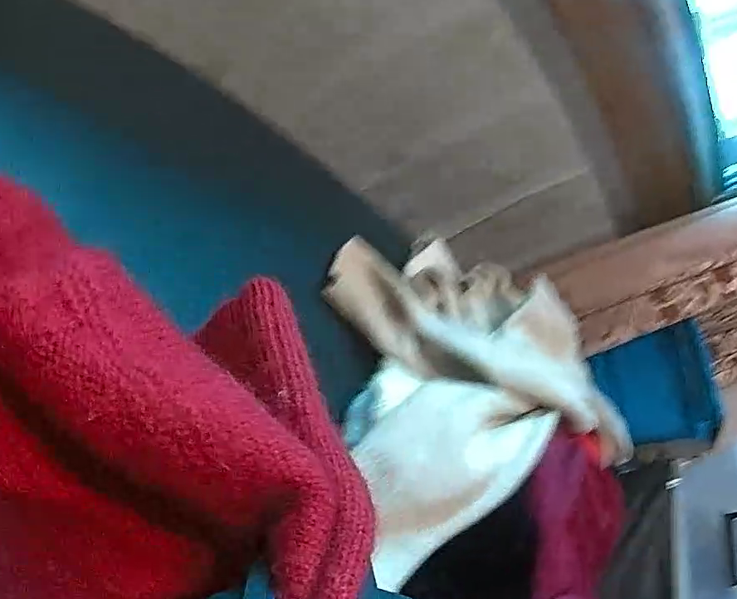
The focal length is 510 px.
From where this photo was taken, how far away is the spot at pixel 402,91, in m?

0.648

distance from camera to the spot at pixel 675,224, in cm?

77.6

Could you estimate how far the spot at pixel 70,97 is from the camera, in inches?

10.7

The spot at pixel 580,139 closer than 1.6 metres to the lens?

Yes

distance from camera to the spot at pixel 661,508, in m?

0.746

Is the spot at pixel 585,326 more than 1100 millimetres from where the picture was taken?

No

